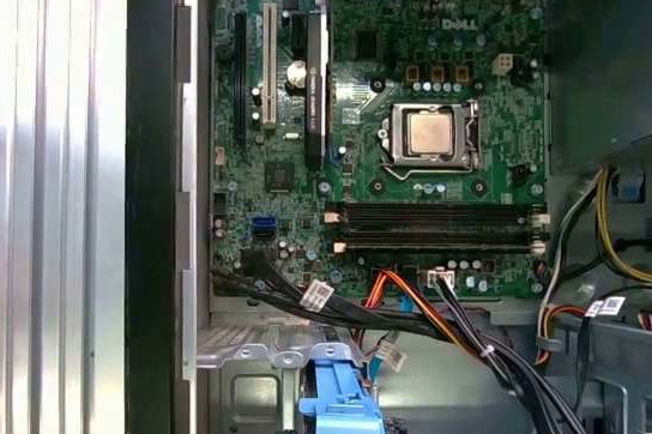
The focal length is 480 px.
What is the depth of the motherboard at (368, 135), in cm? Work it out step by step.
Physical span ≈ 24.4 cm
Opposite edges: (213, 135), (544, 135)
Apparent span = 544 - 213 = 331 px
Distance = focal length × physical span / apparent span = 480 × 24.4 / 331 = 35.4 cm
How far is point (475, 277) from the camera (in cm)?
34.5
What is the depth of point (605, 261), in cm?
32.3
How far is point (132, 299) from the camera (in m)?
0.184
